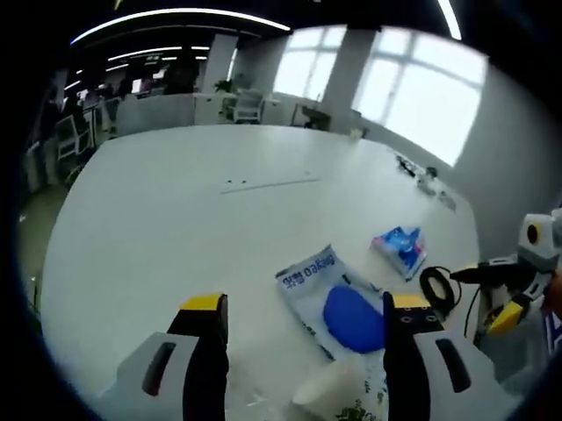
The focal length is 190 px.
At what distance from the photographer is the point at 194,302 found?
0.085m

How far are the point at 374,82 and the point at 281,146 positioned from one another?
2.453 meters

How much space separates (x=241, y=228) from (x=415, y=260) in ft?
1.113

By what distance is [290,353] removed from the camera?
0.516ft

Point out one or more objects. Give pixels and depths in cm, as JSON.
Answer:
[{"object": "table", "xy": [176, 202], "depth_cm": 28.8}]

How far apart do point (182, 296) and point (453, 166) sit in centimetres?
256.6

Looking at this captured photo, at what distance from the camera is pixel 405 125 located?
1.966 m

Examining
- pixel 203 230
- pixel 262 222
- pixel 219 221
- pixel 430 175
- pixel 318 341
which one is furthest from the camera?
pixel 430 175

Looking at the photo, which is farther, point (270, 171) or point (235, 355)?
point (270, 171)

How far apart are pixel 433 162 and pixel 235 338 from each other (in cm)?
253.1

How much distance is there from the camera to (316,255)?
0.248 metres

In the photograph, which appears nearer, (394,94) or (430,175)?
(430,175)

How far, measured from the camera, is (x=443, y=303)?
233 mm

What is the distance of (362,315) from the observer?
20.3cm

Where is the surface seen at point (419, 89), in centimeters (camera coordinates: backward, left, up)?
(-162.2, -155.5, 164.2)

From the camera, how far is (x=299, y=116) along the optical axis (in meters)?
2.892

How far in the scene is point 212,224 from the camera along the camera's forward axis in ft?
0.906

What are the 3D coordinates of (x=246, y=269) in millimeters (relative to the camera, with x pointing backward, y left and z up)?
(-230, 70, -70)
